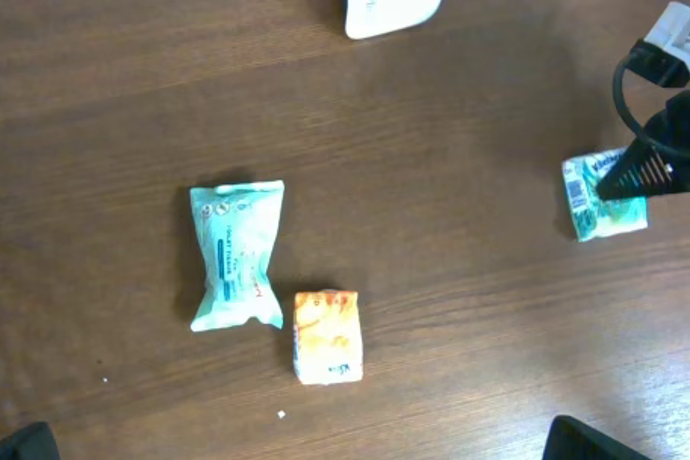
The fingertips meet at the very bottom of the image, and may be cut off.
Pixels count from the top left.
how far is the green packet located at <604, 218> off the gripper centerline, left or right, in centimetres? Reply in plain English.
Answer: Measured sideways from the fingers, the position of the green packet located at <604, 218> is 26.5 cm right.
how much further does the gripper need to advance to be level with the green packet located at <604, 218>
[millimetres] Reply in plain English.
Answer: Looking down the gripper's axis, the fingertips are behind the green packet located at <604, 218> by 341 mm.
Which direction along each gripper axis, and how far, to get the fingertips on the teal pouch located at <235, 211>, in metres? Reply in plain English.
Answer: Using the gripper's own axes, the move from the fingertips to the teal pouch located at <235, 211> is 0.057 m left, 0.056 m down and 0.304 m forward.
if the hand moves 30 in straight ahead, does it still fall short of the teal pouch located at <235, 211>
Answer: Nope
